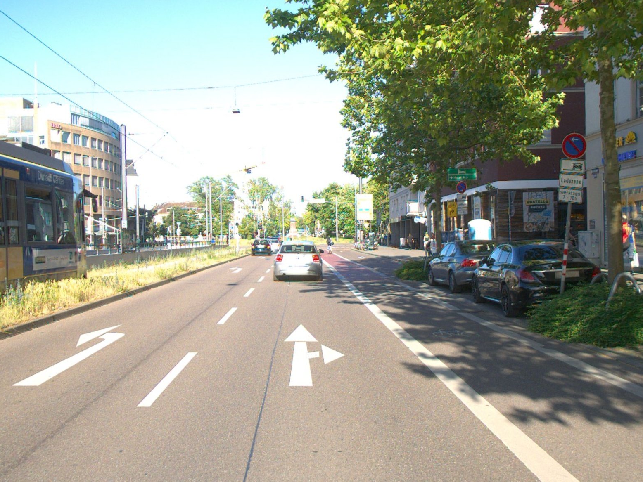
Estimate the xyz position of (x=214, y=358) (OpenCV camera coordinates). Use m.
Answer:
(-1.35, 1.42, 8.44)

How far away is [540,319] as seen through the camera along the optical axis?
11432 mm

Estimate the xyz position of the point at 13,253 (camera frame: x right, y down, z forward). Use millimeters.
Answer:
(-6098, 236, 13154)

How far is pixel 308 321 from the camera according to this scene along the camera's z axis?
12.3 m

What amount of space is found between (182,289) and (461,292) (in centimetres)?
808

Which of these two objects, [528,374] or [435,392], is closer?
[435,392]

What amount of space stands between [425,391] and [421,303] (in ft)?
31.2

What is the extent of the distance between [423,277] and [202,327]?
14.2 meters

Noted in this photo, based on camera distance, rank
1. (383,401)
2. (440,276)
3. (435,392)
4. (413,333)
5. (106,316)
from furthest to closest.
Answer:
(440,276), (106,316), (413,333), (435,392), (383,401)

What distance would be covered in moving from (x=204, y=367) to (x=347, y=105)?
21056 mm

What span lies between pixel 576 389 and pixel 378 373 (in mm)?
2089

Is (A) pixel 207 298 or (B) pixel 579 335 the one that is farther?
(A) pixel 207 298

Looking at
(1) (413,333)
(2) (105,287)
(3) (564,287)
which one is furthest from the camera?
(2) (105,287)

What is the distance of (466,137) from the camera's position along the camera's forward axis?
25486 millimetres

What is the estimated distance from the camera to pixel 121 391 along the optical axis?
6533mm

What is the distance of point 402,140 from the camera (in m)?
26.3

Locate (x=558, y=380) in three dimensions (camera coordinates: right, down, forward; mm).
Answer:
(2590, 1452, 7304)

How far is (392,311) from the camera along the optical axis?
559 inches

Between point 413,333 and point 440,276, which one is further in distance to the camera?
point 440,276

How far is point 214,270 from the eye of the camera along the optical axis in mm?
30229

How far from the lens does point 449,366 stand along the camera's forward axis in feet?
26.4

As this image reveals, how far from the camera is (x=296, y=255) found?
22.9 metres

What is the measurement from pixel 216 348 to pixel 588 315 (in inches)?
224
